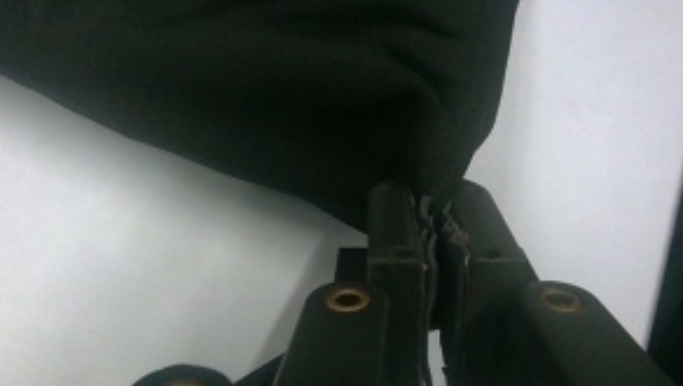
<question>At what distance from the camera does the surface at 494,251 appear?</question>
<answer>Maybe 80 millimetres.</answer>
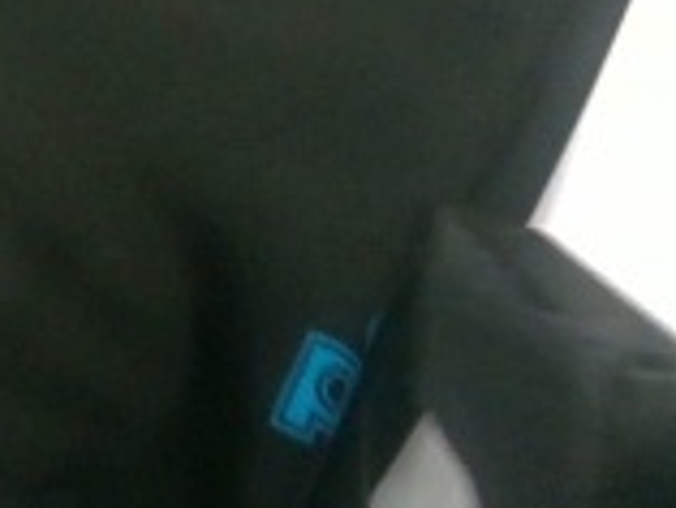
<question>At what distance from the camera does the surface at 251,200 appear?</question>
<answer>Maybe 118 millimetres.</answer>
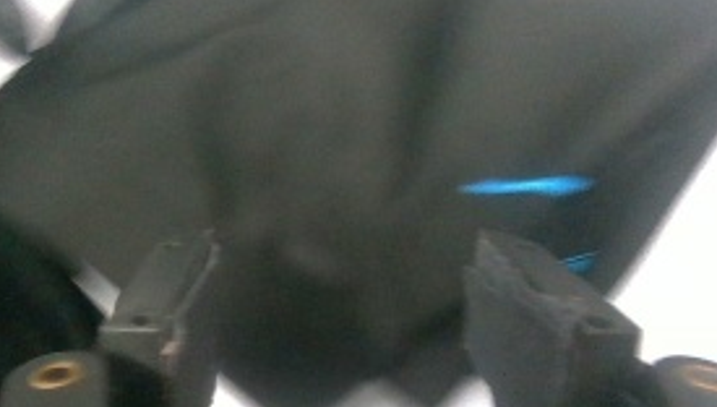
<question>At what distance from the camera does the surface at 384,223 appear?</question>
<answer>Maybe 166 millimetres.</answer>
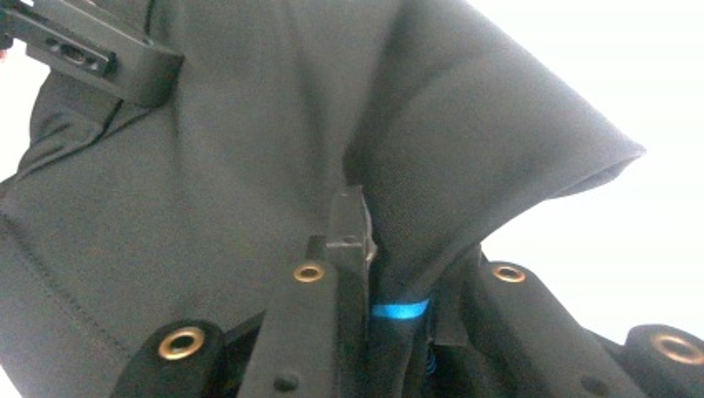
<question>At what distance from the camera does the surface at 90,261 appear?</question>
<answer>Maybe 134 millimetres.</answer>
